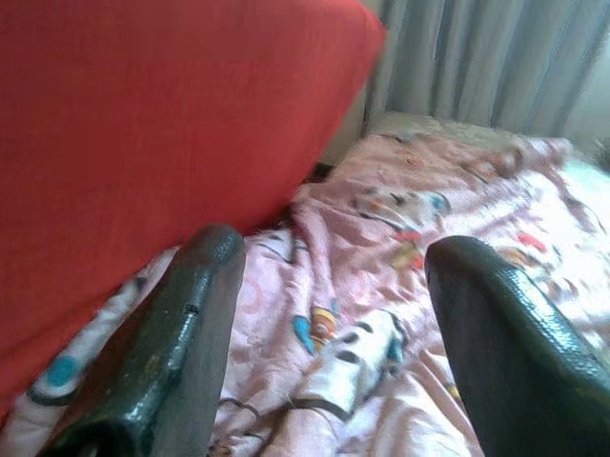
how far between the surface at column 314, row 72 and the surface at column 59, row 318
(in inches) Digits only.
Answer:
14.8
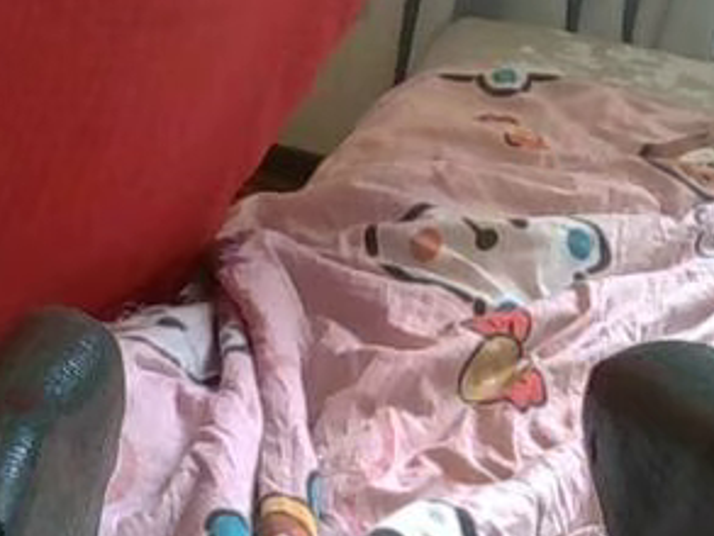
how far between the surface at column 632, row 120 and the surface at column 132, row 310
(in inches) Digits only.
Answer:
27.6
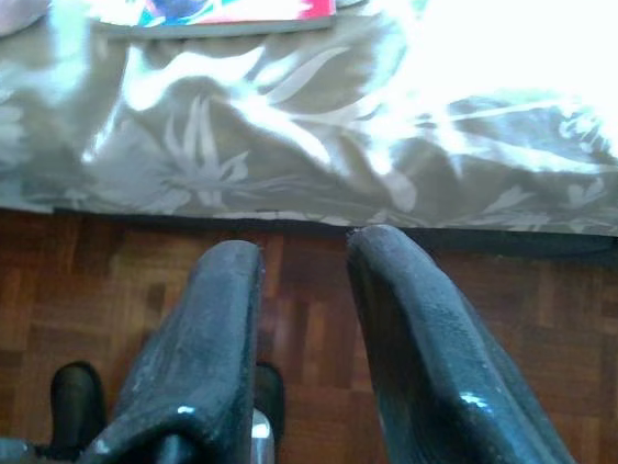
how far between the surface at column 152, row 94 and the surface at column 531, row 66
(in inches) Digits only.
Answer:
11.0
